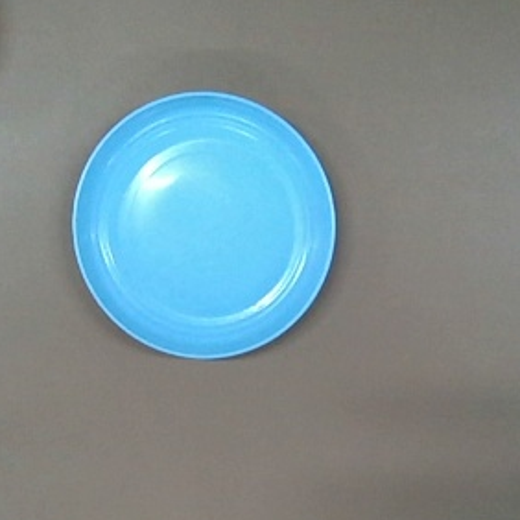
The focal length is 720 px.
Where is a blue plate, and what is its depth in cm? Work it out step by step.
Position in the image: (203, 224)
Edges: (204, 93), (204, 356)
Span in pixels = 356 - 93 = 263 px
Physical span ≈ 20.1 cm
Depth = focal length · physical span / span in pixels = 720 · 20.1 / 263 = 55.0 cm
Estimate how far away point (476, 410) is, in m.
0.60
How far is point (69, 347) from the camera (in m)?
0.58
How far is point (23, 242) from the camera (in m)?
0.57
